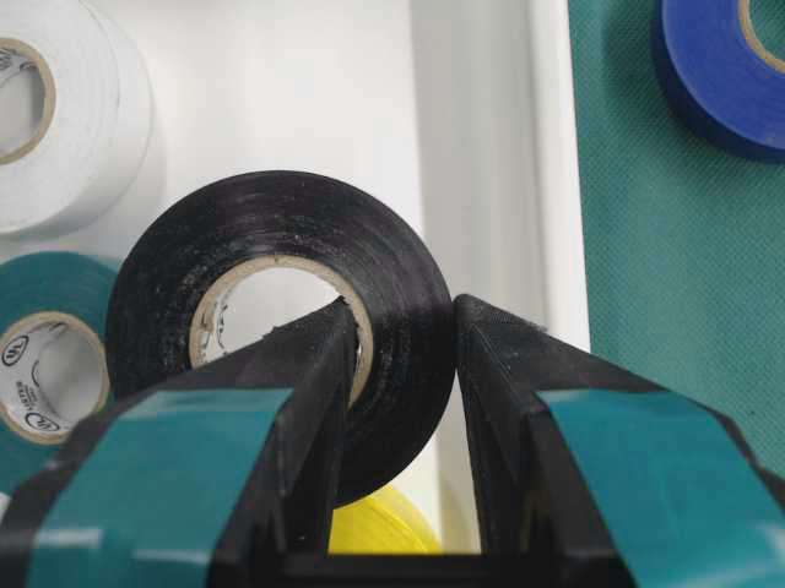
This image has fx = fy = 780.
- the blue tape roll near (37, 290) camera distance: 0.216 meters
